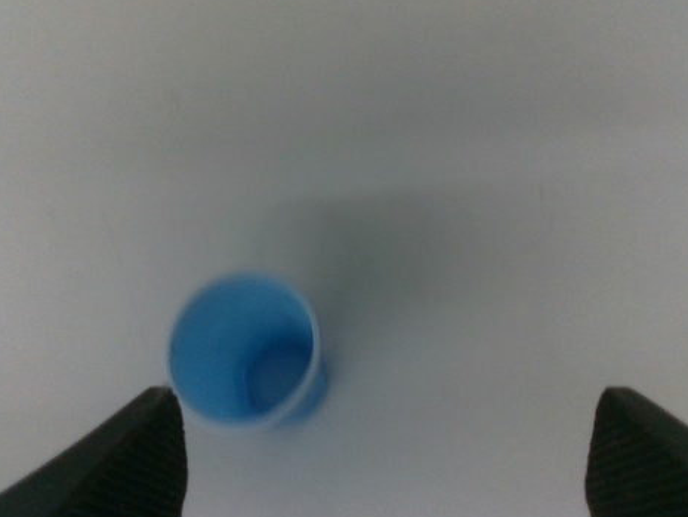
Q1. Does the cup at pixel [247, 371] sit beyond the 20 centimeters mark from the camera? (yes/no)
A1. yes

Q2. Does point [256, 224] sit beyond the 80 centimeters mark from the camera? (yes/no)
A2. no

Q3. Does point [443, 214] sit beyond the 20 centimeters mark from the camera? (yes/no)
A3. yes

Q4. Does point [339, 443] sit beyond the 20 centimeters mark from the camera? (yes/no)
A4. yes

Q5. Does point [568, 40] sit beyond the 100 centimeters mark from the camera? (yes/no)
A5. no

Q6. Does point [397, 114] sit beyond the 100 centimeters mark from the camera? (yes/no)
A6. no

